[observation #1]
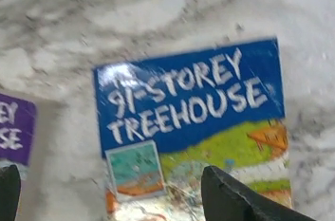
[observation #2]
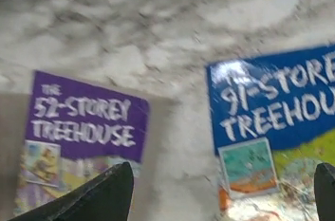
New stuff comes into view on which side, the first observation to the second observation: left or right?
left

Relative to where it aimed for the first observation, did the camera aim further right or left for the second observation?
left

